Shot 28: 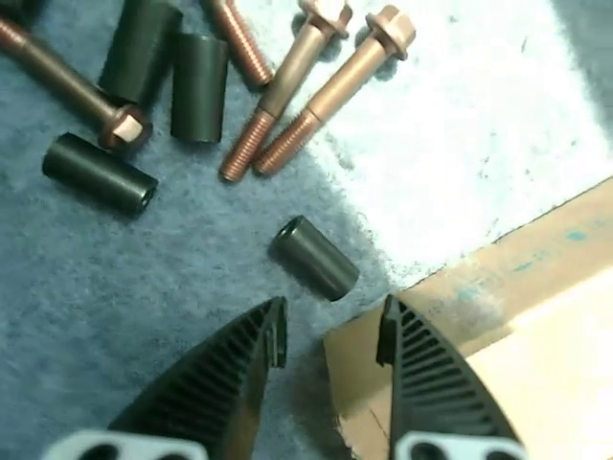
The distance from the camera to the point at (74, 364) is 18.2 cm.
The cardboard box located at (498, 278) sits 16.0 cm from the camera.
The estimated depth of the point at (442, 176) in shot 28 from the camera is 17.8 cm.
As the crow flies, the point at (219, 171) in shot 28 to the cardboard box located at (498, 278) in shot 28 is 11.3 cm.
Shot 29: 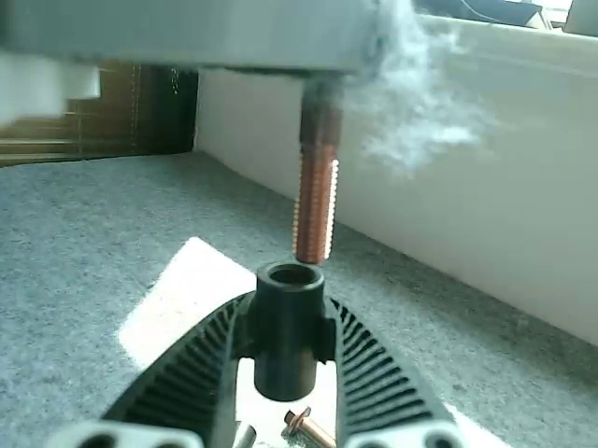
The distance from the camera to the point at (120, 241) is 44.5 cm.
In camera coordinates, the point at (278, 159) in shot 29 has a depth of 65.3 cm.
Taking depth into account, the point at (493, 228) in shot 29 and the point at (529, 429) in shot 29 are 21.8 cm apart.
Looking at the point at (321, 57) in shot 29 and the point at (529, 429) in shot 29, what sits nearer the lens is the point at (321, 57) in shot 29.
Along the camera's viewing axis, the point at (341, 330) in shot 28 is 18.4 cm out.
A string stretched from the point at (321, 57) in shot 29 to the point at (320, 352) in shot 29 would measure 7.7 cm.
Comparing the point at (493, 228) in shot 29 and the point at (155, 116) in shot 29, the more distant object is the point at (155, 116) in shot 29.
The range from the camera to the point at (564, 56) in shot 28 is 17.1 cm.
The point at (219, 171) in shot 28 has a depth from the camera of 16.6 cm.
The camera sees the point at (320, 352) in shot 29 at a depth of 11.8 cm.
